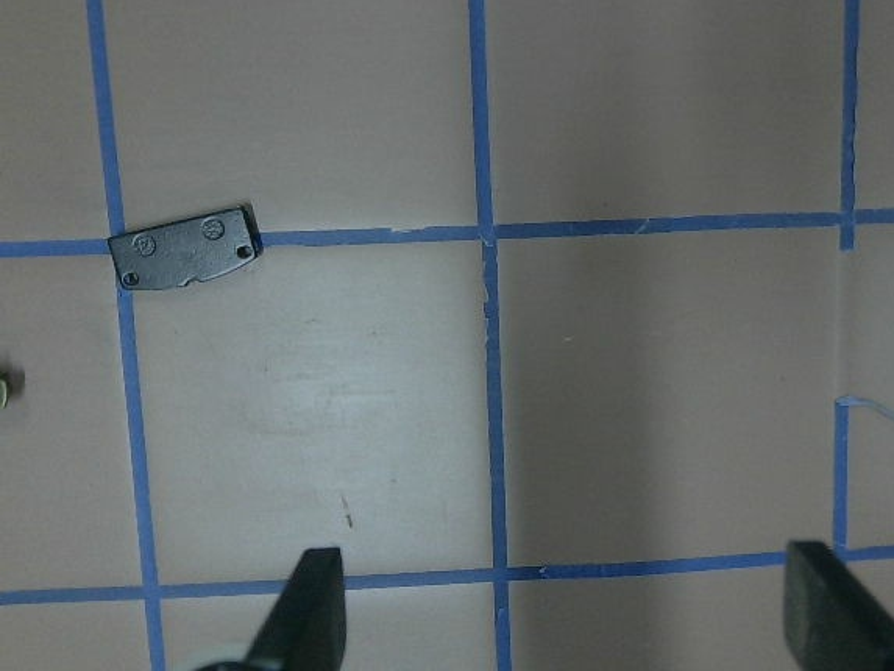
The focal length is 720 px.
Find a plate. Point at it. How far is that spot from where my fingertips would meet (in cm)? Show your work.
Where the fingertips would meet: pixel (559, 558), depth: about 16.0 cm
Plate: pixel (184, 250), depth: about 46.4 cm
Forward = object depth - fingertip depth = 46.4 - 16.0 = 30.4 cm
Right of the fingertips: about -21.7 cm
Down from the fingertips: about -8.9 cm
Distance = sqrt(forward^2 + right^2 + down^2) = sqrt(30.4^2 + (-21.7)^2 + (-8.9)^2) = 38.4 cm
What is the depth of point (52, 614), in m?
0.498
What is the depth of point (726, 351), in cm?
49.5
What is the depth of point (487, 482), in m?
0.499
